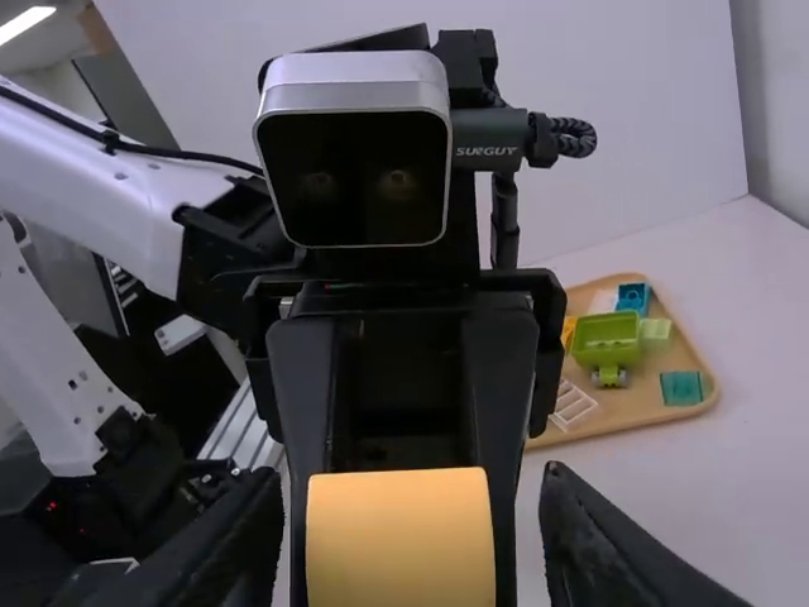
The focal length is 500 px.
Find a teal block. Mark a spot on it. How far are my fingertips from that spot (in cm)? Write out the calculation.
Where the fingertips would meet: pixel (409, 491), depth ≈ 9.5 cm
Teal block: pixel (681, 388), depth ≈ 45.1 cm
Ahead = object depth - fingertip depth = 45.1 - 9.5 = 35.6 cm
Right of the fingertips ≈ 25.2 cm
Down from the fingertips ≈ 3.8 cm
Total distance = √(ahead² + right² + down²) = √(35.6² + 25.2² + 3.8²) = 43.8 cm
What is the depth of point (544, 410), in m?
0.174
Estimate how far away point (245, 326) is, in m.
0.157
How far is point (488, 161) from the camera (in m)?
0.120
